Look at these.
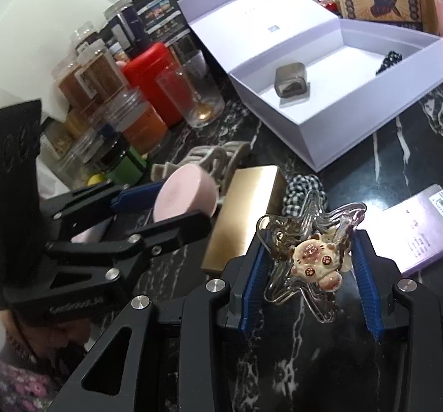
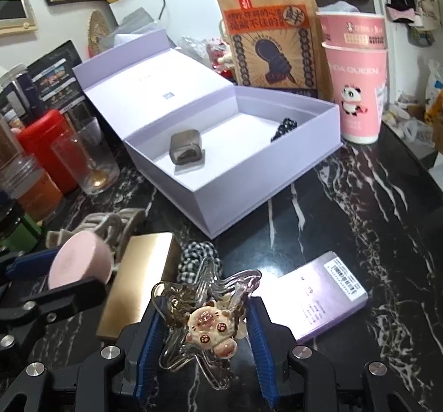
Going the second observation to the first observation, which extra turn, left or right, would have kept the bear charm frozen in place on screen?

right

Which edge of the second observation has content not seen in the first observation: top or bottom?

top

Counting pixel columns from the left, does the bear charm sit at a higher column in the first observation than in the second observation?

yes

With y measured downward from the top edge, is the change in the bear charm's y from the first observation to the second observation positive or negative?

positive

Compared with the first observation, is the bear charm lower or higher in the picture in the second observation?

lower

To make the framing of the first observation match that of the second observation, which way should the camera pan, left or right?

right

